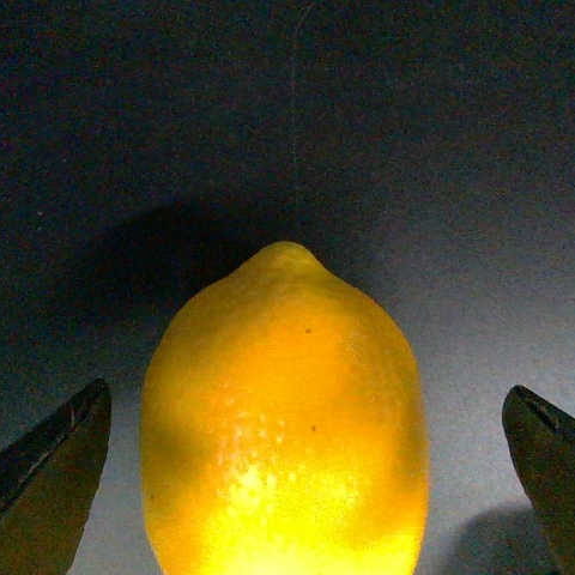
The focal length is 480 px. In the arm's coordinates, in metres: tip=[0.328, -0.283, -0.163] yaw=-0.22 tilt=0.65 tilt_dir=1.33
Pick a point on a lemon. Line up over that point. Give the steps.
Lemon: pixel (286, 421)
Going straight down, the gripper lands at: (304, 400)
Error right in the picture: about -0.005 m
Error up in the picture: about -0.001 m
Picture right, in the arm's axes = (cos(yaw), sin(yaw)) = (cos(-0.22), sin(-0.22)) = (0.976, -0.218)
Picture up, in the arm's axes = (-sin(yaw), cos(yaw)) = (0.218, 0.976)
Move = error right * picture right + error up * picture up = -0.005 * (0.976, -0.218) + (-0.001) * (0.218, 0.976) = (-0.005, 0.000) m
Target = tip + move = (0.328, -0.283) + (-0.005, 0.000) = (0.323, -0.283) m
Distance to move = sqrt((-0.005)^2 + 0.000^2) = 0.005 m
Lined up before the move (within 0.02 m)? 0.005 < 0.02, so yes
